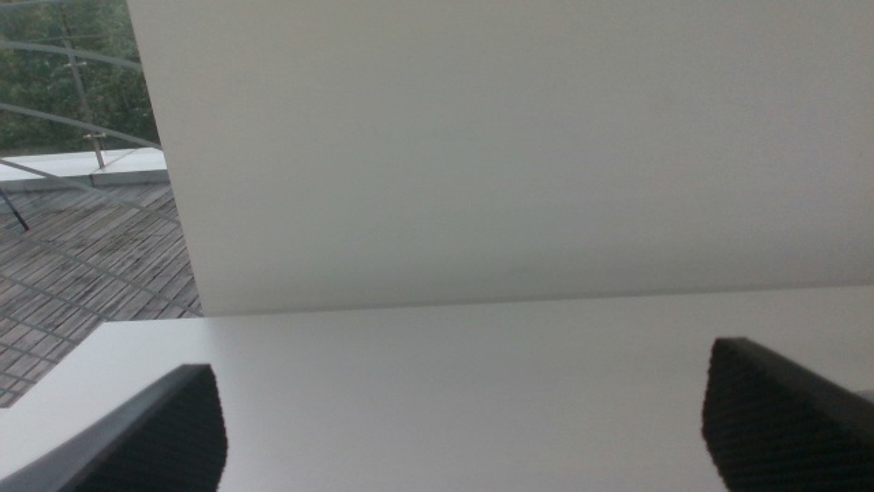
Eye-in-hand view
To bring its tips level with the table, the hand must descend 207mm.
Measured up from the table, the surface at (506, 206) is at 78mm.
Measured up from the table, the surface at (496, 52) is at 225mm.
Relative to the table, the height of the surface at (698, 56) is 209mm.
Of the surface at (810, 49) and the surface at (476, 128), the surface at (810, 49) is higher.
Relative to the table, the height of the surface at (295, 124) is 174mm.
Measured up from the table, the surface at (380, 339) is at 0mm.
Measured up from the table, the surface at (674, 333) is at 0mm.
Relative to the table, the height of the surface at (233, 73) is 224mm.
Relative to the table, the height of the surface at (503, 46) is 231mm.
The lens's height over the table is 279mm.
